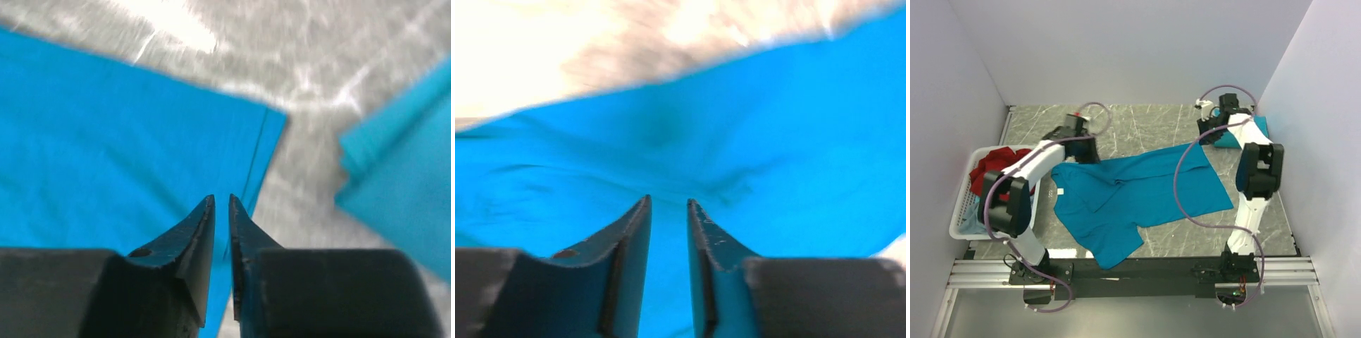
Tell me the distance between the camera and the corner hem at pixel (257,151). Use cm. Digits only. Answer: 20.1
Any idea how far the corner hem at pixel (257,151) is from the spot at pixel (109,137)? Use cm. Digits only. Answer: 11.4
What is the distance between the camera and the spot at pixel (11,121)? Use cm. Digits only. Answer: 21.8
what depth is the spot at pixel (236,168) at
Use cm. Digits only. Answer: 20.6
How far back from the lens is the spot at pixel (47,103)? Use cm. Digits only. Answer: 21.0
